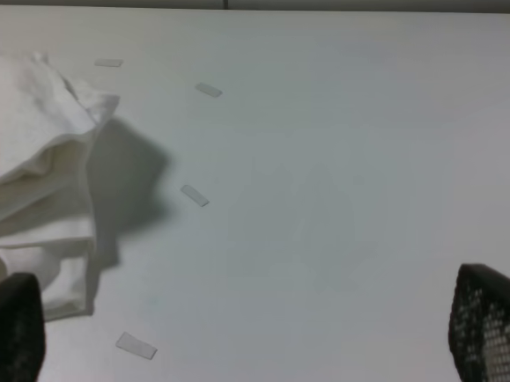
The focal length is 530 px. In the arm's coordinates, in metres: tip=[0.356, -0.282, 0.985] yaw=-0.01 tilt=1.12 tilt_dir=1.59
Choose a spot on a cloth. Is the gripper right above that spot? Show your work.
Cloth: pixel (23, 126)
Going straight down, the gripper lands: below the picture
Offset right in the picture ≈ -0.138 m
Offset up in the picture ≈ 0.188 m
Picture right, in the arm's axes = (cos(yaw), sin(yaw)) = (cos(-0.01), sin(-0.01)) = (1.000, -0.010)
Picture up, in the arm's axes = (-sin(yaw), cos(yaw)) = (0.010, 1.000)
Move = offset right × picture right + offset up × picture up = -0.138 × (1.000, -0.010) + 0.188 × (0.010, 1.000) = (-0.136, 0.189) m
New position = tip + move = (0.356, -0.282) + (-0.136, 0.189) = (0.220, -0.093) m
Distance to move = √((-0.136)² + 0.189²) = 0.233 m
Lined up (within 0.02 m)? 0.233 ≥ 0.02, so no
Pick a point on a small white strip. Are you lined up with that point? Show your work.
Small white strip: pixel (127, 342)
Going straight down, the gripper lands: below the picture
Offset right in the picture ≈ -0.082 m
Offset up in the picture ≈ 0.087 m
Picture right, in the arm's axes = (cos(yaw), sin(yaw)) = (cos(-0.01), sin(-0.01)) = (1.000, -0.010)
Picture up, in the arm's axes = (-sin(yaw), cos(yaw)) = (0.010, 1.000)
Move = offset right × picture right + offset up × picture up = -0.082 × (1.000, -0.010) + 0.087 × (0.010, 1.000) = (-0.081, 0.088) m
New position = tip + move = (0.356, -0.282) + (-0.081, 0.088) = (0.275, -0.194) m
Distance to move = √((-0.081)² + 0.088²) = 0.120 m
Lined up (within 0.02 m)? 0.120 ≥ 0.02, so no
